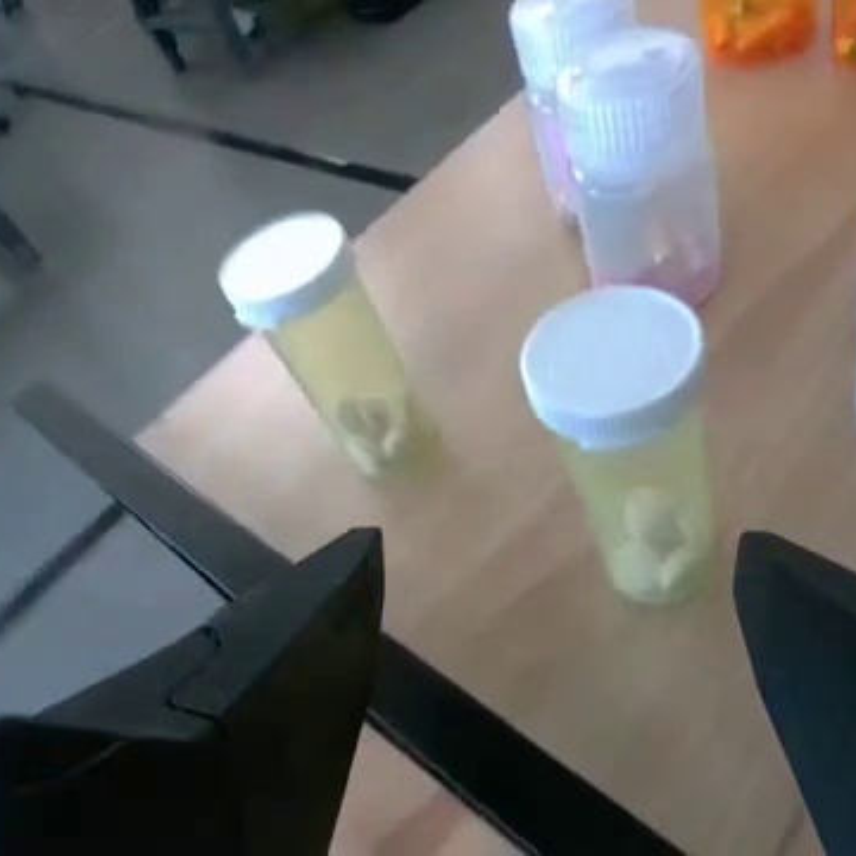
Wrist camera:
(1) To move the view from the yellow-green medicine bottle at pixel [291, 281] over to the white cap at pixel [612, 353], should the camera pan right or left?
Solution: Right.
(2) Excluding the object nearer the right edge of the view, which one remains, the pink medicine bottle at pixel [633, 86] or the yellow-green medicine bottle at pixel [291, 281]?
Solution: The yellow-green medicine bottle.
